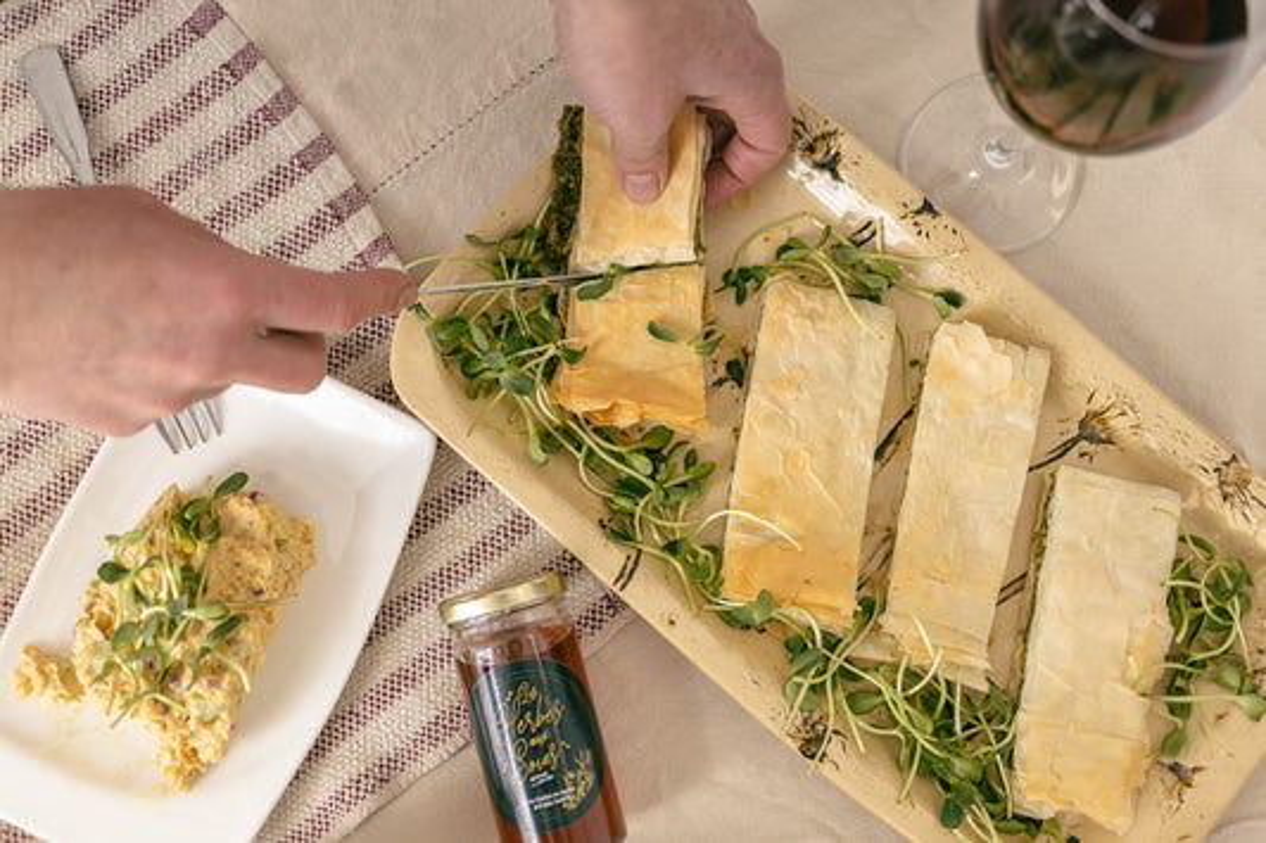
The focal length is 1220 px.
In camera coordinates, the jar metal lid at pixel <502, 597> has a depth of 48.3 centimeters.
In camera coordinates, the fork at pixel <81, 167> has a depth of 53.0 centimeters.
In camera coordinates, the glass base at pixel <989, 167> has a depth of 55.6 centimeters.
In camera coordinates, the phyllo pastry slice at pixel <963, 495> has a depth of 52.3 centimeters.
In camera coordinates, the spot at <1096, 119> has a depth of 39.3 centimeters.
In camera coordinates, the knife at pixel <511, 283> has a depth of 50.2 centimeters.
